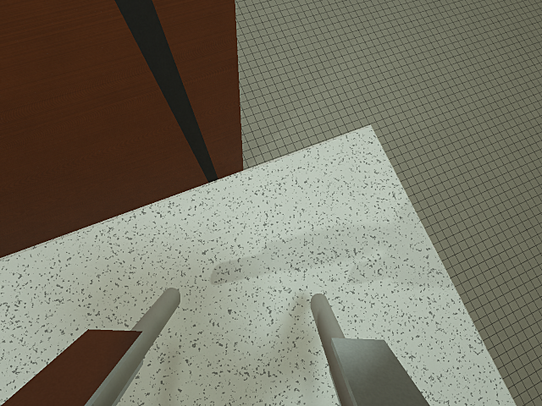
(1) Estimate how far the point at x=133, y=57 lies from the point at x=525, y=239 in the physical scene.
Solution: Approximately 1604 mm.
(2) Estimate the camera's range to the point at x=133, y=57.
Solution: Approximately 390 mm.
(3) Depth order question: does the point at x=308, y=190 come after the point at x=293, y=108 going away from the camera?
Solution: No.
(4) So how much further back is the point at x=481, y=102 than the point at x=201, y=237, then?
Solution: Approximately 1154 mm.
(5) In this picture, how far from the camera is the point at x=82, y=156?
Solution: Approximately 567 mm.
(6) What distance separates the point at x=525, y=239 from the camera?
Solution: Approximately 1158 mm.
(7) From the point at x=308, y=190, how far is the point at x=82, y=156?
Solution: Approximately 609 mm.
